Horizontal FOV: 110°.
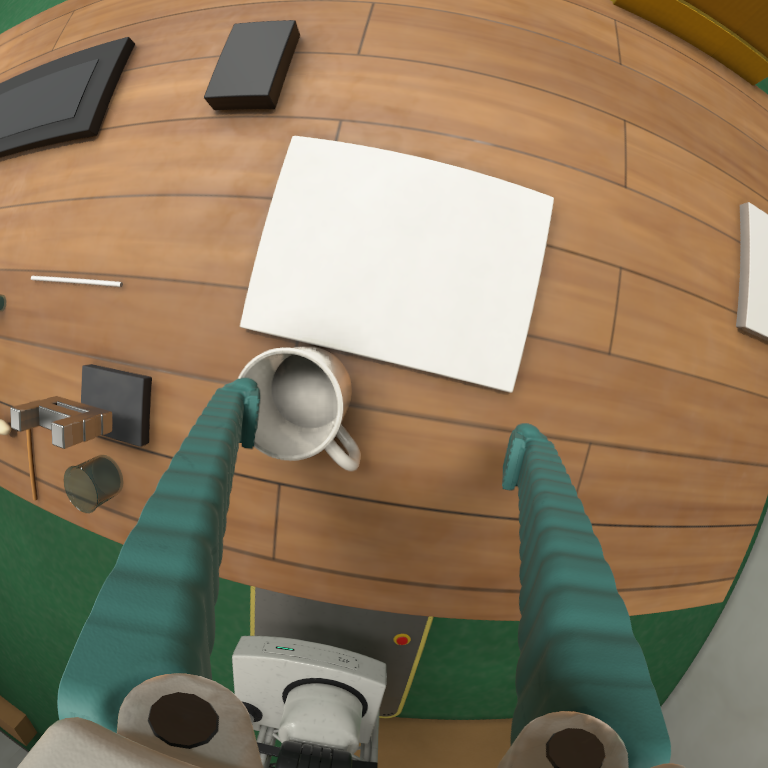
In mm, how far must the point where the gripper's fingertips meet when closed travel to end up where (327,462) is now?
130

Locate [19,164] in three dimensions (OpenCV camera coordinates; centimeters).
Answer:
(-56.5, -34.0, 36.3)

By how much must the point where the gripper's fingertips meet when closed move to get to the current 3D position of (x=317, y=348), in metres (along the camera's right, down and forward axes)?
(-0.063, -0.070, 0.074)

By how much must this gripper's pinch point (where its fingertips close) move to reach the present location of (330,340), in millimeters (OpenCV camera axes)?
(-51, -78, 77)

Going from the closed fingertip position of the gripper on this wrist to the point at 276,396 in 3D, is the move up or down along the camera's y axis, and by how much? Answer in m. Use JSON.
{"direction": "up", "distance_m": 0.023}

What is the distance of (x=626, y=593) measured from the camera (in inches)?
16.86

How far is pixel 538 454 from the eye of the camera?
229 millimetres

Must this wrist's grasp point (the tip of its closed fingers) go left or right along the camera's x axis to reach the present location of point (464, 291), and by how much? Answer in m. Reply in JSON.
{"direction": "right", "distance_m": 0.078}

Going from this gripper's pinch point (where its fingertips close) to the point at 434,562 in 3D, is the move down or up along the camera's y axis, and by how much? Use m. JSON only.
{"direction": "down", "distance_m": 0.167}

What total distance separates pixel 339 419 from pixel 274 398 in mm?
119

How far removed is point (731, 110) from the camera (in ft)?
1.11

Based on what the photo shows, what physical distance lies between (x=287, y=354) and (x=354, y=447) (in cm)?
10.7

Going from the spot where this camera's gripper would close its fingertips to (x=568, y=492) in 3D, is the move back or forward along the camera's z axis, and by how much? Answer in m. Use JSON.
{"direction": "back", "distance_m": 0.136}

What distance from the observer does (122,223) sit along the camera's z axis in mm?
378

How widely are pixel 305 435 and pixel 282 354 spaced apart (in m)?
0.08

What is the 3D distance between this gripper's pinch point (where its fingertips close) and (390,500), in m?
0.14

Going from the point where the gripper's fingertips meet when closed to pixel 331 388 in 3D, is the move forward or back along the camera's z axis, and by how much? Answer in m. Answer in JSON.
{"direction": "forward", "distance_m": 0.091}

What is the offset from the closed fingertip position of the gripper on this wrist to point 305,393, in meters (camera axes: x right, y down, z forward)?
(-0.078, -0.027, 0.092)

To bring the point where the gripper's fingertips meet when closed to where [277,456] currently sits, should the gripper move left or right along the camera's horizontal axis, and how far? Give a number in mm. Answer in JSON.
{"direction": "left", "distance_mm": 85}

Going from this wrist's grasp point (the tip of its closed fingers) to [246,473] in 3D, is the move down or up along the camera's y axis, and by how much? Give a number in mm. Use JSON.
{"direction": "down", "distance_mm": 62}
